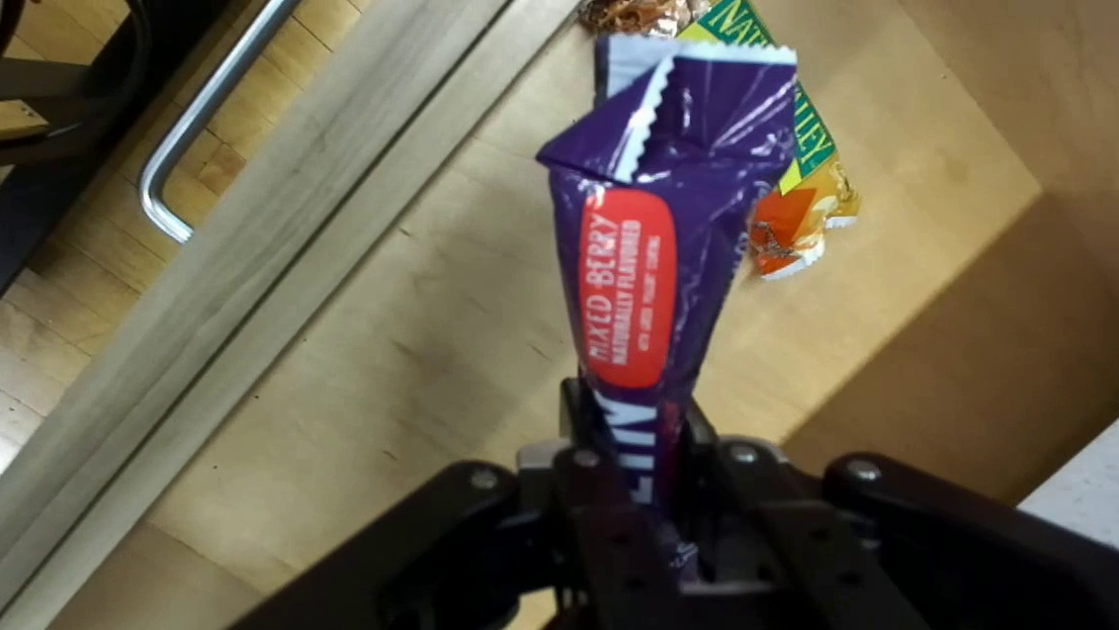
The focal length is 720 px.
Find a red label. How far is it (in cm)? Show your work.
Position in the image: (629, 225)
Edge pixels: (579, 288), (674, 288)
Span in the image = 674 − 579 = 95 px
Physical span ≈ 1.6 cm
Depth = focal length × physical span / span in the image = 720 × 1.6 / 95 = 12.1 cm
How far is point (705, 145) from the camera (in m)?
0.116
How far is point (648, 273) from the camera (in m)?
0.124
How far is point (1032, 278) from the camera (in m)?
0.300
